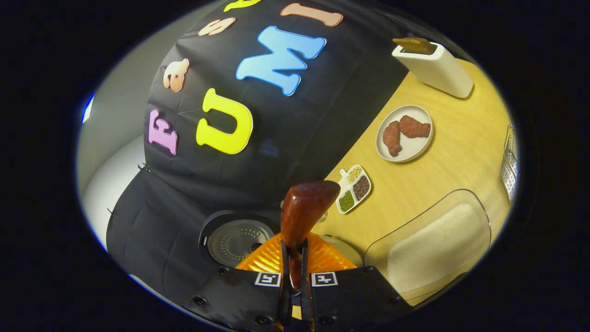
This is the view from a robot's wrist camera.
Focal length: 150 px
[INFO] deeper of the spoon at [304, 210] and the cooker at [237, 240]: The cooker
[INFO] straight-line distance the cooker at [237, 240] to the spoon at [304, 210]: 0.33 meters
[INFO] true distance pixel [312, 93] to pixel [415, 191]: 0.54 meters
[INFO] pixel [317, 263]/pixel [194, 207] farther from lens: Pixel [194, 207]
[INFO] greater camera distance (pixel [415, 191], pixel [253, 261]): Pixel [415, 191]
[INFO] pixel [312, 93] distance from lens: 0.53 meters
